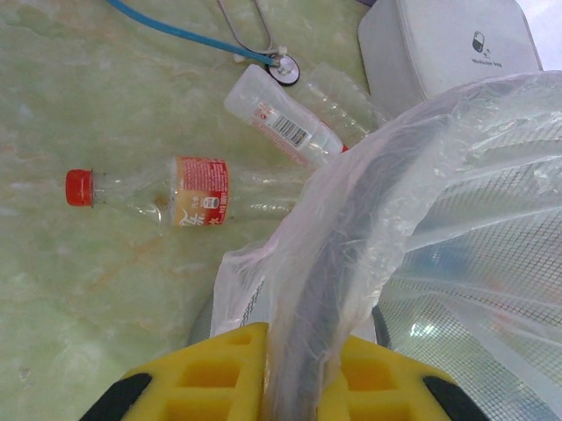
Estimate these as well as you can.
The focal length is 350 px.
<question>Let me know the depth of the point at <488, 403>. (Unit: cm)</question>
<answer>21.5 cm</answer>
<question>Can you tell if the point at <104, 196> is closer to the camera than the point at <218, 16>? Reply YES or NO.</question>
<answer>YES</answer>
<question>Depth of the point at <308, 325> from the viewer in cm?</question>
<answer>7.1 cm</answer>
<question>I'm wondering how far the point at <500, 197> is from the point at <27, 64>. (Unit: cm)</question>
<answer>39.9 cm</answer>
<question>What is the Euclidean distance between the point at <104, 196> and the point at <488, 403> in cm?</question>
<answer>31.9 cm</answer>
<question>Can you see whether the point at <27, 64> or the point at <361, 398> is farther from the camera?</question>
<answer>the point at <27, 64></answer>
